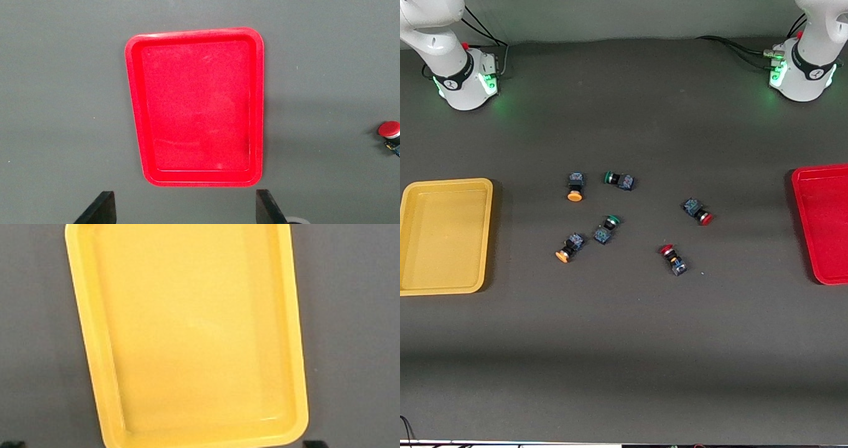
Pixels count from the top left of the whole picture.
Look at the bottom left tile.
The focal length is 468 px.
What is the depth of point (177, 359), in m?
0.609
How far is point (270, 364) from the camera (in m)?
0.604
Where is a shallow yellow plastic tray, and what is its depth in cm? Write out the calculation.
Pixel: (280, 233)
Endpoints: (83, 336), (299, 309)
Size in the image = sqrt((299 - 83)**2 + (336 - 309)**2) = 218 px
Real size ~ 26.6 cm
Depth = focal length * real size / size in the image = 468 * 26.6 / 218 = 57.1 cm
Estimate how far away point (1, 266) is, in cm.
59.9
